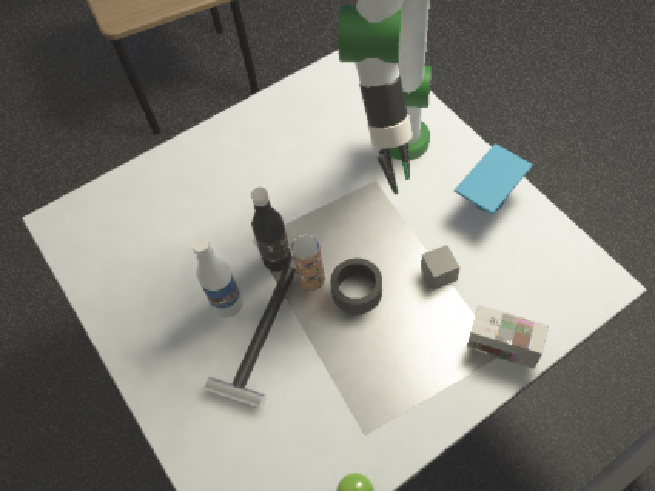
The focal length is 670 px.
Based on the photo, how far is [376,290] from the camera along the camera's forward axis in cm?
128.5

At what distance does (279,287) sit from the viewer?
1331 millimetres

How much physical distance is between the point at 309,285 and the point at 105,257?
0.440 metres

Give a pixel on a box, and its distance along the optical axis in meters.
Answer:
(507,336), 1.186 meters

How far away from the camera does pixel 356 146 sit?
60.31 inches

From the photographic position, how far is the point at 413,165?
1.493m

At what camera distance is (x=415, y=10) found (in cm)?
110.3

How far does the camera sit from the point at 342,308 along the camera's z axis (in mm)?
1309

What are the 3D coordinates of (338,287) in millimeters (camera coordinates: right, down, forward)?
(22, 83, 1338)

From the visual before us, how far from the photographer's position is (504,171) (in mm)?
1362

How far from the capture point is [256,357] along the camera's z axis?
1.267 meters

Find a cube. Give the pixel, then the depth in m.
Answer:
(440, 267), 1.291 m

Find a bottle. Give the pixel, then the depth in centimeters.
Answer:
(216,279), 121.1 centimeters

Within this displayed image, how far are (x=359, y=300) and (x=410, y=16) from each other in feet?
1.713

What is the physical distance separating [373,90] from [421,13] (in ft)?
0.635

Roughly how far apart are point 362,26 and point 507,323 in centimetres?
58.2

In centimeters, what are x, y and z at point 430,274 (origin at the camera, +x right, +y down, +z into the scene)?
(20.2, 5.7, 129.6)
